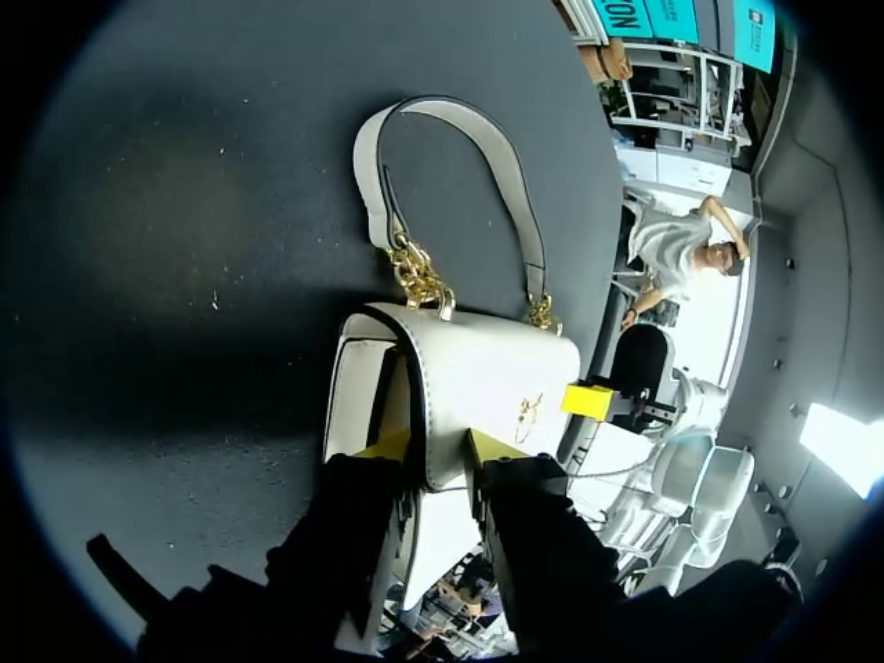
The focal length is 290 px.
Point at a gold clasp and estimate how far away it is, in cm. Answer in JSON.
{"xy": [416, 275], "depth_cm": 11.8}
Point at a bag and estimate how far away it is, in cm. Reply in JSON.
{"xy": [434, 373], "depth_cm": 9.8}
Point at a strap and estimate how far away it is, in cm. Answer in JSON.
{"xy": [373, 176], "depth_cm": 9.4}
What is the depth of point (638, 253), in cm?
126.8
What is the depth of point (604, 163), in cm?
37.7
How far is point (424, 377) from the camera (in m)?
0.095
